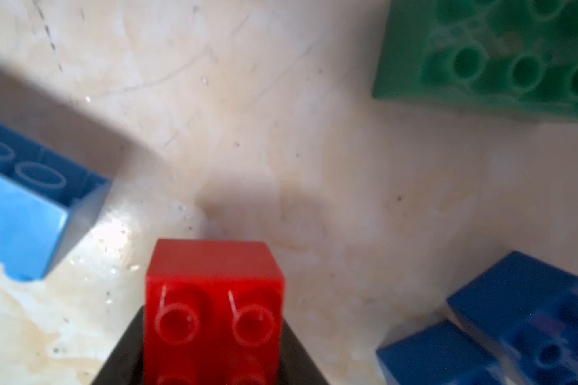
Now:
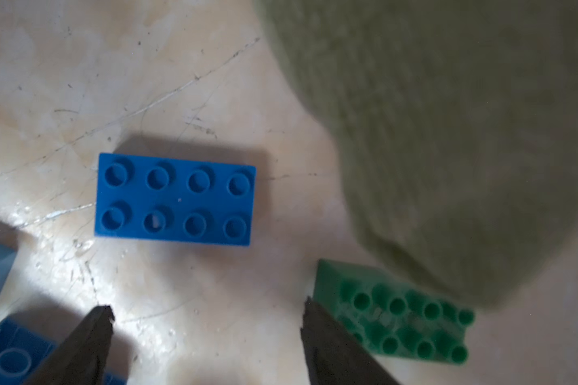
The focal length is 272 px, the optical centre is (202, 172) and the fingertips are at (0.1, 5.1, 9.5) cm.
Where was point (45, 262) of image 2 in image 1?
out of view
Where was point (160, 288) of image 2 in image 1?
[150, 42]
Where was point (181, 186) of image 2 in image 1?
out of view
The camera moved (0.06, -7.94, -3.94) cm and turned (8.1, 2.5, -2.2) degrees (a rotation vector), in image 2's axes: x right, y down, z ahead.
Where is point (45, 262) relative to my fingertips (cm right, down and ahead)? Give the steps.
In image 1: out of view, so can't triangulate
Estimated depth ≈ 12.7 cm
Right of the camera ≈ -7.4 cm
Down from the camera ≈ 3.9 cm
From the fingertips = (right, down, depth) − fingertips = (-7.4, 3.9, 12.7) − (0.1, 5.1, 9.5) = (-7.5, -1.2, 3.2) cm
Would closing now pinch that exact spot? no
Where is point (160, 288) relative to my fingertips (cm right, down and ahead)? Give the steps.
In image 1: (150, 42)
Lens distortion: small
Corrected for the turn = (150, 42) rotated by (-8.1, -2.5, 2.2) degrees = (145, 84)
Shift in y = 84 − 288 = -204 px
Pixels from centre = 84 − 172 = -88 px
Depth = (focal length × move down − pixels from centre × move ahead) / shift = (272 × (-7.94) − (-88) × (-3.94)) / (-204) = (-2159.68 − 346.72) / (-204) = -2506.4 / (-204) = 12.3 cm
Right of the camera ≈ -1.9 cm
Down from the camera ≈ 4.9 cm
From the fingertips = (right, down, depth) − fingertips = (-1.9, 4.9, 12.3) − (0.1, 5.1, 9.5) = (-2.0, -0.2, 2.8) cm
Would closing now pinch that exact spot? no
